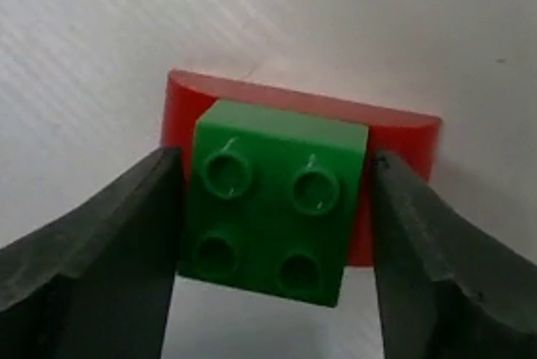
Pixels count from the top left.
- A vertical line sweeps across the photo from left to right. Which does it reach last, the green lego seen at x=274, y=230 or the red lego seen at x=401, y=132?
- The red lego.
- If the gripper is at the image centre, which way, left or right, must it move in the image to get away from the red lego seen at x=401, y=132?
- Left.
